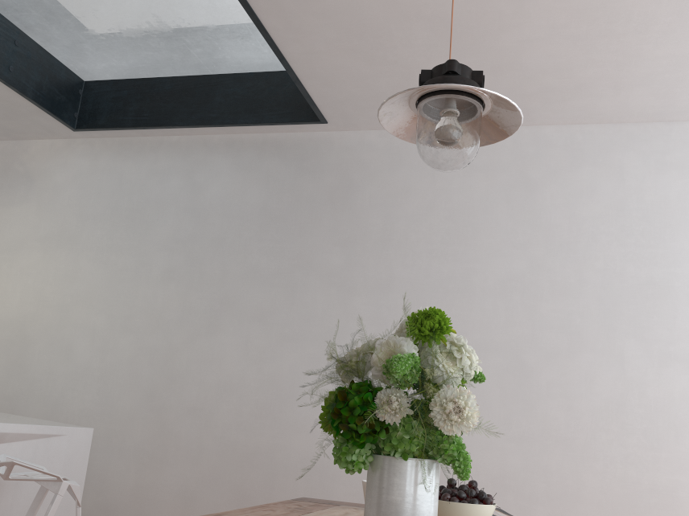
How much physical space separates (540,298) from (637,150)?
85 centimetres

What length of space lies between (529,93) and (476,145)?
1.60 metres

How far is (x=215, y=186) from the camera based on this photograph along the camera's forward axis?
3.93m

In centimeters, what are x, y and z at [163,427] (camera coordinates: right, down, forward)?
(-92, 86, 364)

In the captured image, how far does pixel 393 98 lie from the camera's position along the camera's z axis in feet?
5.79

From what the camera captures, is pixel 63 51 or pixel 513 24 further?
pixel 63 51

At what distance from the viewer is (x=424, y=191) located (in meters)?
3.60

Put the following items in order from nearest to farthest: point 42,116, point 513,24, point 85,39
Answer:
point 513,24, point 85,39, point 42,116

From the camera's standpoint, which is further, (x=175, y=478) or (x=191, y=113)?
(x=191, y=113)

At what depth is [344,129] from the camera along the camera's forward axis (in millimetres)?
3793

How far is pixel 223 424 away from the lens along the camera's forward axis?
3.56 metres

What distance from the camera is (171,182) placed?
4.02 metres

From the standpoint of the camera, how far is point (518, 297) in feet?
10.9

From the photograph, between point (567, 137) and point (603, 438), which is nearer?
point (603, 438)

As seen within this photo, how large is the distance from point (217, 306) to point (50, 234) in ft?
3.84

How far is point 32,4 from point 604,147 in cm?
283

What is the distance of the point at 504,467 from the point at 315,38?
2.03m

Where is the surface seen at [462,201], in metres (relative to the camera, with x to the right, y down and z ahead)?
(0.59, -0.28, 3.53)

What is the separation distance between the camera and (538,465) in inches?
123

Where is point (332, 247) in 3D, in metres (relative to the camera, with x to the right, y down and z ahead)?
(-0.06, -0.05, 3.65)

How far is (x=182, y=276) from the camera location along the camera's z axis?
384 cm

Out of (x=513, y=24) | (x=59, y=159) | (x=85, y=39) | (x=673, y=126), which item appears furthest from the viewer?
(x=59, y=159)

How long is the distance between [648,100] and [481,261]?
1.04m
